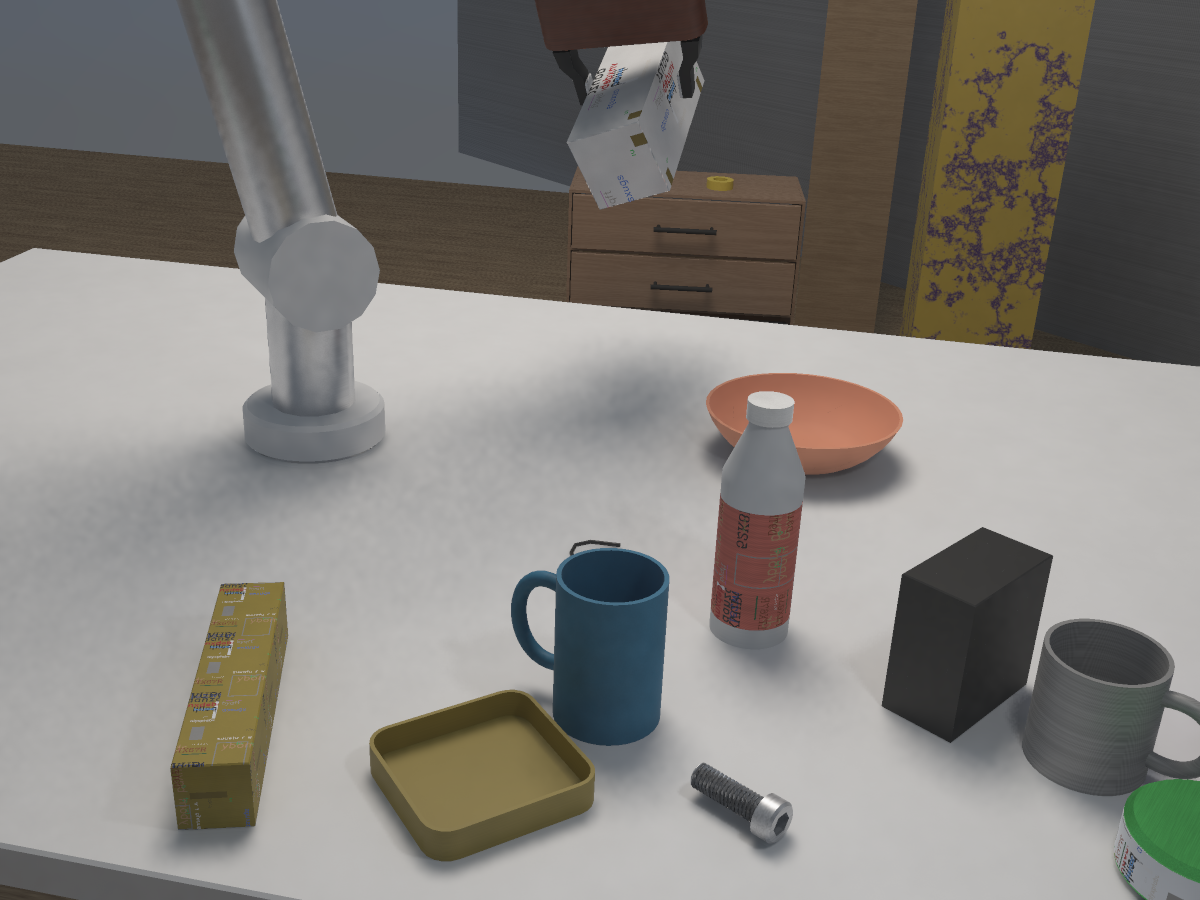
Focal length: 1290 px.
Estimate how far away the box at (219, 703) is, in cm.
75.0
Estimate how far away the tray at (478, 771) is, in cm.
74.3
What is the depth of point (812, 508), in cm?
108.0
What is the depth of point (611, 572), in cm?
80.5
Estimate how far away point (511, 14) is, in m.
5.628
